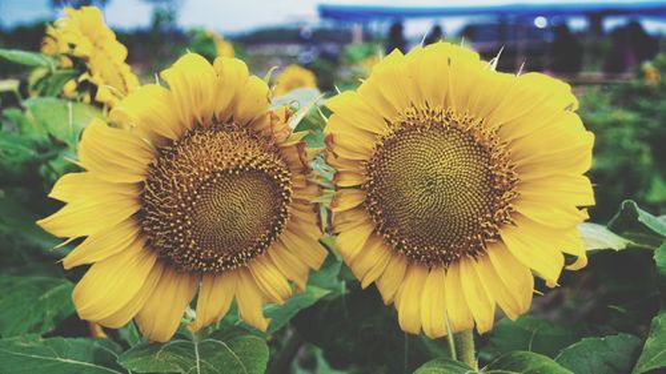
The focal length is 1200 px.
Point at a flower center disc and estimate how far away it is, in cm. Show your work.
Pixel: (438, 187)
Endpoints: (428, 111), (449, 262)
Size in the image = sqrt((449 - 428)^2 + (262 - 111)^2) = 152 px
Physical size: about 10.3 cm
Distance from the camera = focal length * physical size / size in the image = 1200 * 10.3 / 152 = 81.3 cm
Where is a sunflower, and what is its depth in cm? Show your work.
Pixel: (457, 187)
Endpoints: (430, 45), (484, 330)
Size in the image = sqrt((484 - 430)^2 + (330 - 45)^2) = 290 px
Physical size: about 19.2 cm
Distance from the camera = focal length * physical size / size in the image = 1200 * 19.2 / 290 = 79.4 cm
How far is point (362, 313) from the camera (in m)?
0.95
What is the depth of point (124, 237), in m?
0.78
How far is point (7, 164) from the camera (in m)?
1.04
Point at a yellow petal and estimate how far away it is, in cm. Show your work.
Pixel: (89, 216)
Endpoints: (41, 226), (139, 204)
Size in the image = sqrt((139 - 41)^2 + (226 - 204)^2) = 100 px
Physical size: about 6.3 cm
Distance from the camera = focal length * physical size / size in the image = 1200 * 6.3 / 100 = 75.6 cm
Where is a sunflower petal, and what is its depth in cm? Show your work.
Pixel: (167, 304)
Endpoints: (148, 337), (185, 273)
Size in the image = sqrt((185 - 148)^2 + (337 - 273)^2) = 74 px
Physical size: about 4.9 cm
Distance from the camera = focal length * physical size / size in the image = 1200 * 4.9 / 74 = 79.5 cm
